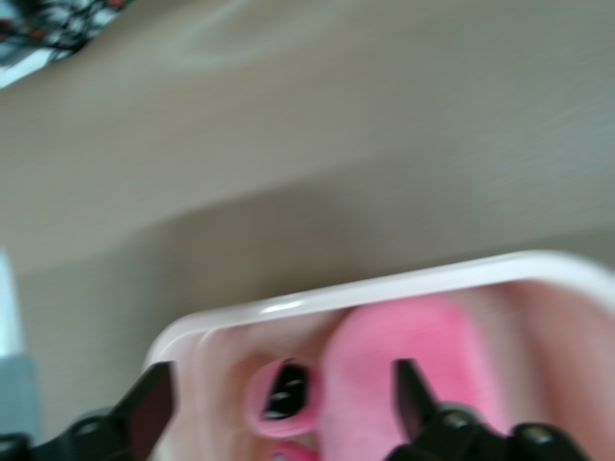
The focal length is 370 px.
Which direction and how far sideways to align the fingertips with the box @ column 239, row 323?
Left: 4 cm.
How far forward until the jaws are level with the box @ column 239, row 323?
9 cm.
